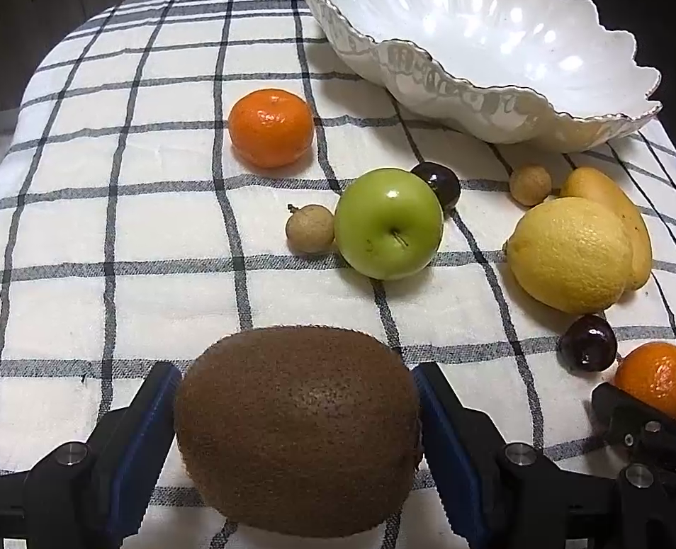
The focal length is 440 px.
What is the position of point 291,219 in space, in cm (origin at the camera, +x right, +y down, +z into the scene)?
(-2.1, -2.6, 20.0)

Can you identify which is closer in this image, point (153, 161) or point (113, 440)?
point (113, 440)

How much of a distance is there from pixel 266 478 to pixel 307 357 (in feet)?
0.093

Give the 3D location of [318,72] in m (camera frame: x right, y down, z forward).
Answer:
(-0.012, -0.149, 0.297)

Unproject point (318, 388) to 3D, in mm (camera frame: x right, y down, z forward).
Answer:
(-4, 24, 90)

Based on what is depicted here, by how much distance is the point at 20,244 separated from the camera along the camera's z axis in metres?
0.189

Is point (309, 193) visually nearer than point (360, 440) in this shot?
No

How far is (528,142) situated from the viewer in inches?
9.86

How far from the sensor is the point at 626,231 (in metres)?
0.171

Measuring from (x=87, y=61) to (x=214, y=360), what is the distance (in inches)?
12.84

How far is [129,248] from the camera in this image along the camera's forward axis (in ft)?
0.646

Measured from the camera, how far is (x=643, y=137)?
0.315 m

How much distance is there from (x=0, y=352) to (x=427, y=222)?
0.671ft

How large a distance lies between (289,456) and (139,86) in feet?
0.941

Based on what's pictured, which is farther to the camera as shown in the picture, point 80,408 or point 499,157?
point 499,157

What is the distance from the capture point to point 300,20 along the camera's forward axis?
34.2cm

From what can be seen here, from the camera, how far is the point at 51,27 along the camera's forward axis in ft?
2.213

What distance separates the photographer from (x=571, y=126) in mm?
207

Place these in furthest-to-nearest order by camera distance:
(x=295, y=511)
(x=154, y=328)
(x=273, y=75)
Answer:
(x=273, y=75)
(x=154, y=328)
(x=295, y=511)

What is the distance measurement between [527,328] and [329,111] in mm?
181

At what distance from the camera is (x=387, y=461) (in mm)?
86

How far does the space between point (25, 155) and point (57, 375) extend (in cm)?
16.3

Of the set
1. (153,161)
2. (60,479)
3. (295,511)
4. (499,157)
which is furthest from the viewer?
(499,157)
